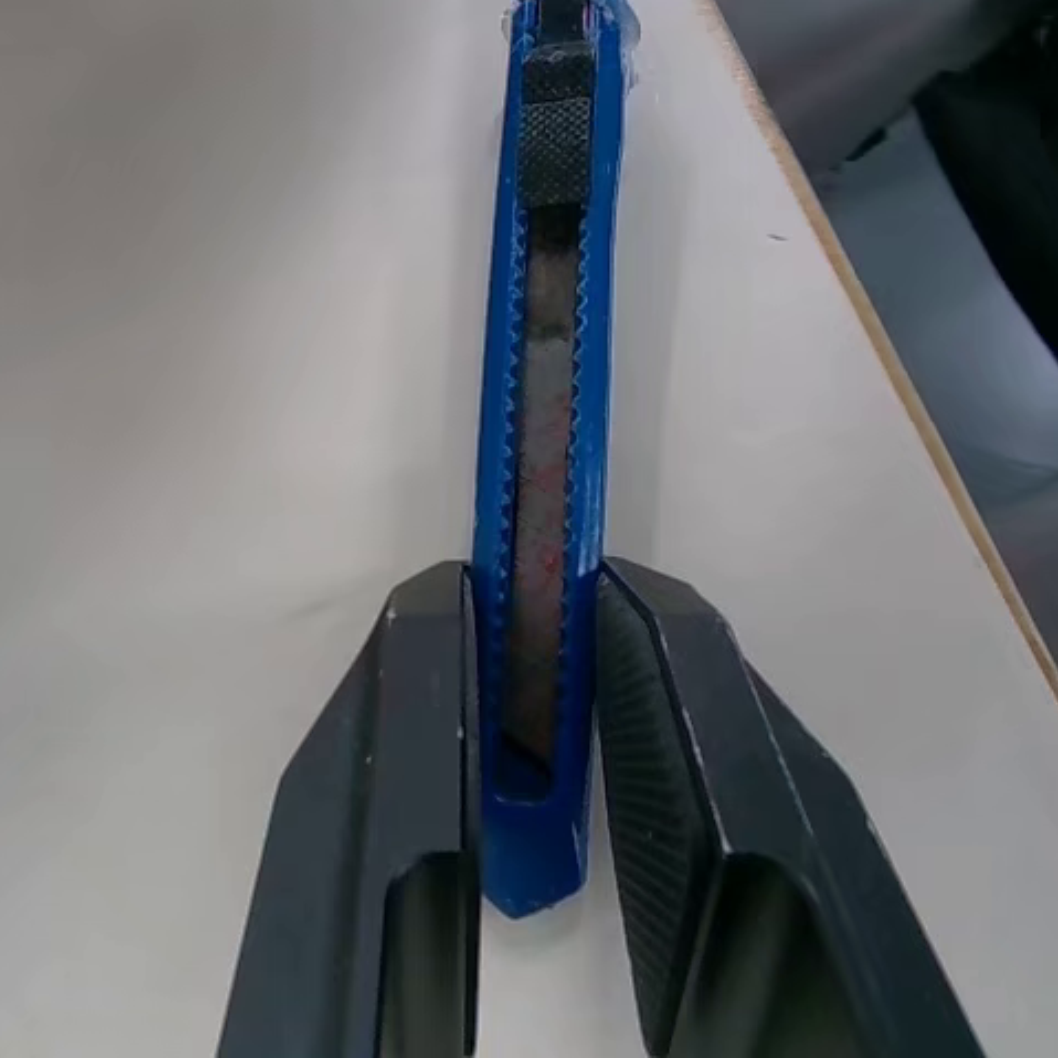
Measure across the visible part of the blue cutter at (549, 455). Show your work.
Physical size ≈ 1.4 cm
Edges: (477, 451), (605, 459)
Size in the image = √((605 − 477)² + (459 − 451)²) = 128 px
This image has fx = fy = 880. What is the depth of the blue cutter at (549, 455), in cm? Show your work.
Distance from the camera = focal length × physical size ÷ size in the image = 880 × 1.4 ÷ 128 = 9.6 cm
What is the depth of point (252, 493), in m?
0.107
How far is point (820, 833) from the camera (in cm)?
6.0
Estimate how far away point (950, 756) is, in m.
0.091
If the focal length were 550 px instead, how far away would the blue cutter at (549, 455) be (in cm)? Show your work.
Distance from the camera = focal length × physical size ÷ size in the image = 550 × 1.4 ÷ 128 = 6.0 cm
